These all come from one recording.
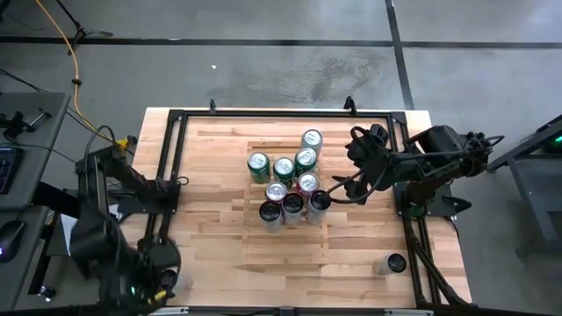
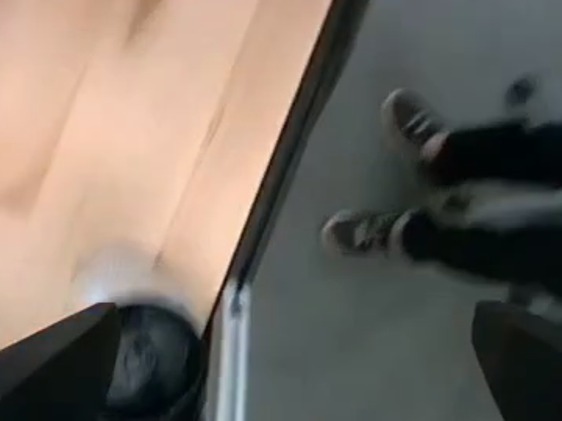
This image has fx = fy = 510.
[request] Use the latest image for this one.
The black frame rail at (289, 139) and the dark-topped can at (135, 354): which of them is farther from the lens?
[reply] black frame rail
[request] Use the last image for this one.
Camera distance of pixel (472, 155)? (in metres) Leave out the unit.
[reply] 1.21
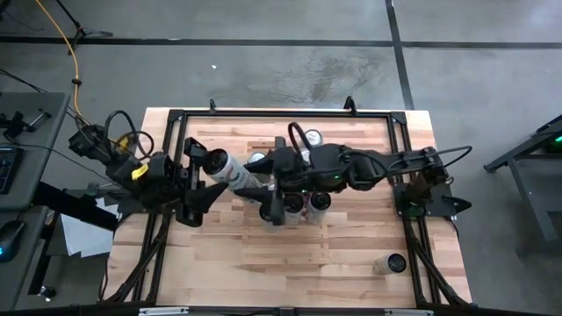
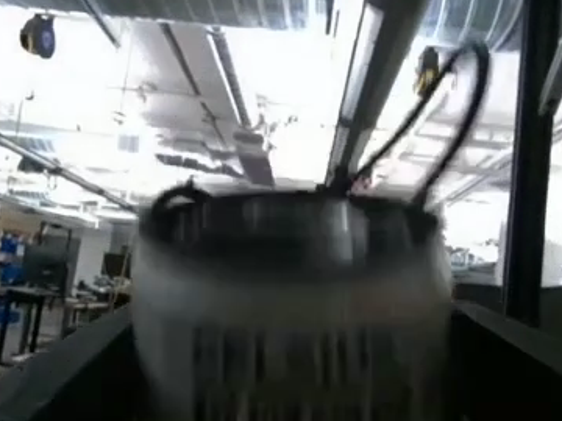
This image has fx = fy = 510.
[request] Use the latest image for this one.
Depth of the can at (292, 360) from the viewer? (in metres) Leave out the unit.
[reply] 0.08
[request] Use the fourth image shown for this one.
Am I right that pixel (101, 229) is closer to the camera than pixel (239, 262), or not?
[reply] No.
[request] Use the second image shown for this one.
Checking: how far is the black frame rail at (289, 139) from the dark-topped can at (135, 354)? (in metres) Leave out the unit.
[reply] 0.22
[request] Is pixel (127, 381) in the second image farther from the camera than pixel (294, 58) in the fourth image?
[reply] No.
